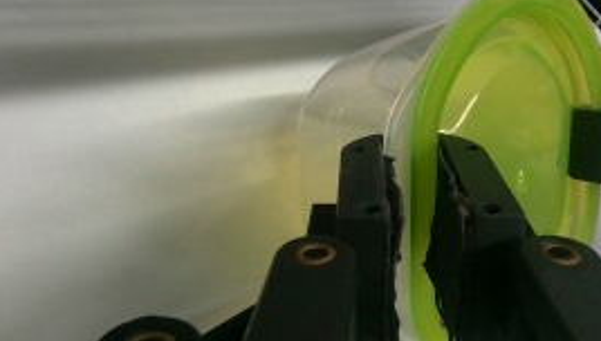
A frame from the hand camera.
<question>Is point (x=353, y=32) nearer the camera than the lime-green lid near (x=514, y=104), or is it the reverse? Use a full sentence.</question>
<answer>Measured from the camera, the closer of point (x=353, y=32) and the lime-green lid near (x=514, y=104) is the lime-green lid near (x=514, y=104).</answer>
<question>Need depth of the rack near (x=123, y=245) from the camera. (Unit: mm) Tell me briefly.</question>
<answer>This photo doesn't show any rack.</answer>
